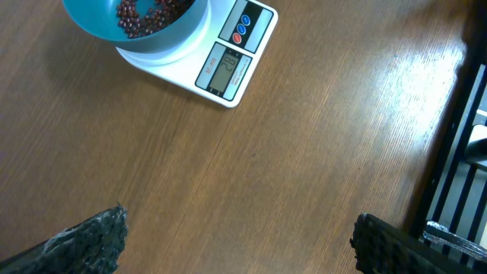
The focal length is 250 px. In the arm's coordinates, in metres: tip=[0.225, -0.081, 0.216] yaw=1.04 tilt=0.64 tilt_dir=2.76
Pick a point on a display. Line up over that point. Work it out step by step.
Display: pixel (224, 73)
Spot straight below the gripper: (261, 194)
Gap right in the picture ≈ -0.049 m
Gap up in the picture ≈ 0.157 m
Picture right, in the arm's axes = (cos(yaw), sin(yaw)) = (cos(1.04), sin(1.04)) = (0.506, 0.862)
Picture up, in the arm's axes = (-sin(yaw), cos(yaw)) = (-0.862, 0.506)
Move = gap right × picture right + gap up × picture up = -0.049 × (0.506, 0.862) + 0.157 × (-0.862, 0.506) = (-0.160, 0.037) m
Goal = tip + move = (0.225, -0.081) + (-0.160, 0.037) = (0.065, -0.044) m
Distance to move = √((-0.160)² + 0.037²) = 0.164 m
Already lined up (within 0.02 m)? 0.164 ≥ 0.02, so no
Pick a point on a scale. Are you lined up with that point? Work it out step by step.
Scale: pixel (208, 65)
Spot straight below the gripper: (261, 194)
Gap right in the picture ≈ -0.070 m
Gap up in the picture ≈ 0.168 m
Picture right, in the arm's axes = (cos(yaw), sin(yaw)) = (cos(1.04), sin(1.04)) = (0.506, 0.862)
Picture up, in the arm's axes = (-sin(yaw), cos(yaw)) = (-0.862, 0.506)
Move = gap right × picture right + gap up × picture up = -0.070 × (0.506, 0.862) + 0.168 × (-0.862, 0.506) = (-0.180, 0.025) m
Goal = tip + move = (0.225, -0.081) + (-0.180, 0.025) = (0.045, -0.056) m
Distance to move = √((-0.180)² + 0.025²) = 0.182 m
Lined up (within 0.02 m)? 0.182 ≥ 0.02, so no
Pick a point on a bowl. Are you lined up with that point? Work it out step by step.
Bowl: pixel (92, 14)
Spot straight below the gripper: (261, 194)
Gap right in the picture ≈ -0.203 m
Gap up in the picture ≈ 0.213 m
Picture right, in the arm's axes = (cos(yaw), sin(yaw)) = (cos(1.04), sin(1.04)) = (0.506, 0.862)
Picture up, in the arm's axes = (-sin(yaw), cos(yaw)) = (-0.862, 0.506)
Move = gap right × picture right + gap up × picture up = -0.203 × (0.506, 0.862) + 0.213 × (-0.862, 0.506) = (-0.286, -0.067) m
Goal = tip + move = (0.225, -0.081) + (-0.286, -0.067) = (-0.061, -0.148) m
Distance to move = √((-0.286)² + (-0.067)²) = 0.294 m
Lined up (within 0.02 m)? 0.294 ≥ 0.02, so no
